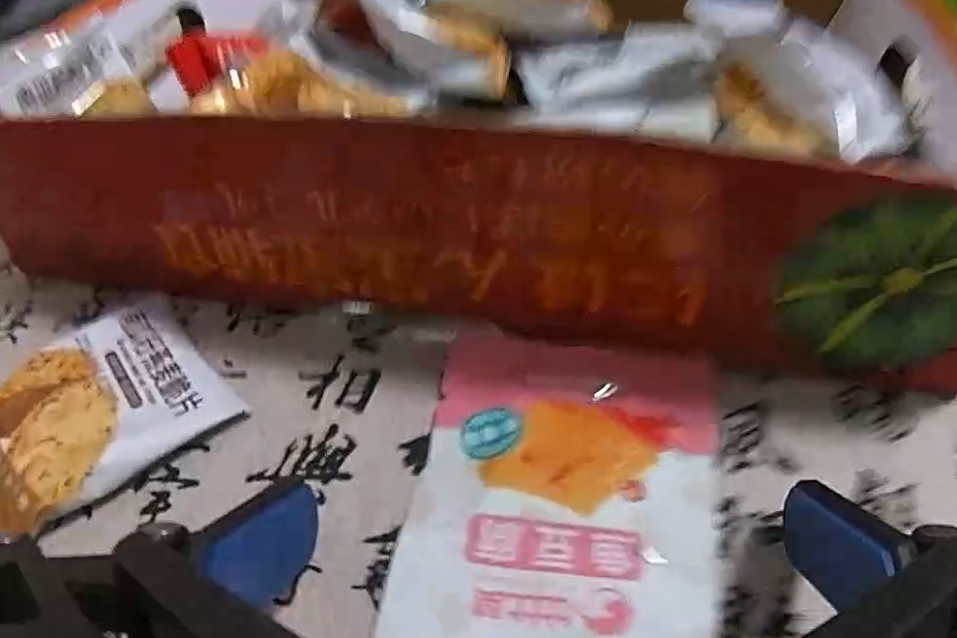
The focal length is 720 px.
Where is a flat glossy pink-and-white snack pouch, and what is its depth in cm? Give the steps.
Position in the image: (562, 508)
Opposite edges: (412, 498), (719, 528)
Size in pixels = sqrt((719 - 412)^2 + (528 - 498)^2) = 308 px
Actual size ≈ 7.1 cm
Distance from the camera = focal length * actual size / size in pixels = 720 * 7.1 / 308 = 16.6 cm
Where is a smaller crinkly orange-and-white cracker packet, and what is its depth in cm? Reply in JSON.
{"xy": [78, 421], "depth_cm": 16.2}
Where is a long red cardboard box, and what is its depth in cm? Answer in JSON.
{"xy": [456, 237], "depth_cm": 17.1}
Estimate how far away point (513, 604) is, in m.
0.14
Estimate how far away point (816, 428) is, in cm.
17.8
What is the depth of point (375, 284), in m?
0.19
